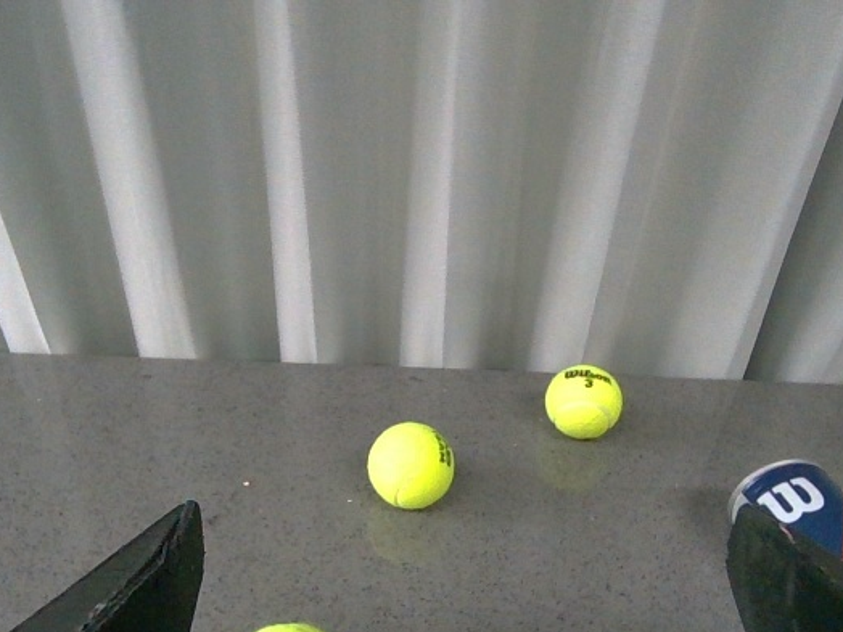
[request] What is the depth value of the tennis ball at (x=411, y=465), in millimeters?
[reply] ~474mm
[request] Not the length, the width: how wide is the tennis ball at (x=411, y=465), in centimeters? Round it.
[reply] ~7cm
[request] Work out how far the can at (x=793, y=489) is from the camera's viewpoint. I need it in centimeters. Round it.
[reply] ~40cm
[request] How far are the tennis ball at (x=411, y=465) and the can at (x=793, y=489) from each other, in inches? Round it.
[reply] ~10in
